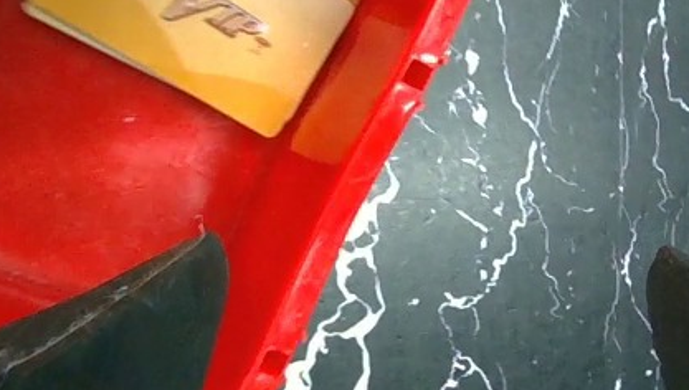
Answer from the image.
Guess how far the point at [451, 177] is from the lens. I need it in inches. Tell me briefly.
The camera sees the point at [451, 177] at a depth of 11.3 in.
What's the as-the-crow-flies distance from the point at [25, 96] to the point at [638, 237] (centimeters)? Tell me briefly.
From the point at [25, 96] to the point at [638, 237] it is 25.5 cm.
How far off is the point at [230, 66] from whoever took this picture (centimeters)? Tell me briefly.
Along the camera's viewing axis, the point at [230, 66] is 23.8 cm out.
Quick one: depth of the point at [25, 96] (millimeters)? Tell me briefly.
From where the picture was taken, the point at [25, 96] is about 240 mm away.
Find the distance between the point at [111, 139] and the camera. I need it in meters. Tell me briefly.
Measured from the camera, the point at [111, 139] is 0.250 m away.
